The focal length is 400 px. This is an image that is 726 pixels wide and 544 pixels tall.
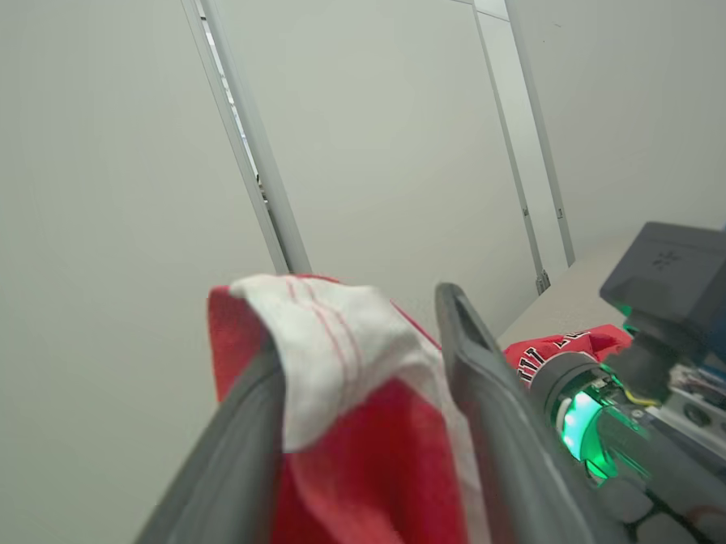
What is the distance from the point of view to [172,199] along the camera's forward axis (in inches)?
25.37

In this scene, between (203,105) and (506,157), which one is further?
(506,157)

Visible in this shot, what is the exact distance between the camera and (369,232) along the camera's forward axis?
36.08 inches

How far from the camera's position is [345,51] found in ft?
2.86

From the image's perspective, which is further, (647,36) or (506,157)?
(506,157)

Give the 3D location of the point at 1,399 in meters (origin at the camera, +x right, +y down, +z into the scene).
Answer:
(-0.439, 0.155, 0.490)

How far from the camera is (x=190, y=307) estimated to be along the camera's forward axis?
0.65m

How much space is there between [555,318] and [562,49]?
0.85 meters

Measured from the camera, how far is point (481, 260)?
121.7 centimetres

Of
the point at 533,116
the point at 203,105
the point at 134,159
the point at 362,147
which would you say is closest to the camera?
the point at 134,159

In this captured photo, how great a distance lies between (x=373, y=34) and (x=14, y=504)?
3.479 feet

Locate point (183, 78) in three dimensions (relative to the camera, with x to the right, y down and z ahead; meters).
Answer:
(-0.296, -0.322, 0.662)

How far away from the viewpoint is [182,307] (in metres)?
0.65

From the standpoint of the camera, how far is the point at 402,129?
3.260 feet

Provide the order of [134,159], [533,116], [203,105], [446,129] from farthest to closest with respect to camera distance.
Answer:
[533,116] > [446,129] > [203,105] > [134,159]

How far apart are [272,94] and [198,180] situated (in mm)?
228

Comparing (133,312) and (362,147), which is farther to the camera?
(362,147)

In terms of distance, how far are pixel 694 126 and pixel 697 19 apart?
26.2 centimetres

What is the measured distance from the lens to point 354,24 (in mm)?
887

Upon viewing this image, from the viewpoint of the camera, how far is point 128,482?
22.65 inches

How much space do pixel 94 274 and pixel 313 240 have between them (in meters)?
0.38

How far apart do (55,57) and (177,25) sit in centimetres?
19.7

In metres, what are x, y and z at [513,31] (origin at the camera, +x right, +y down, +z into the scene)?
(0.476, -0.765, 1.201)
